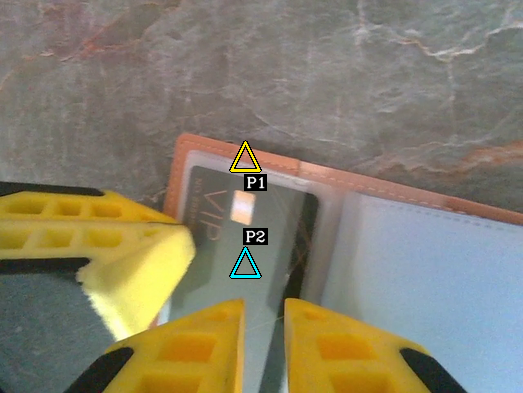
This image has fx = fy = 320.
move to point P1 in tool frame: 0.8 cm left, 3.2 cm up, 4.6 cm forward
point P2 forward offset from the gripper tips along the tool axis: 2.6 cm
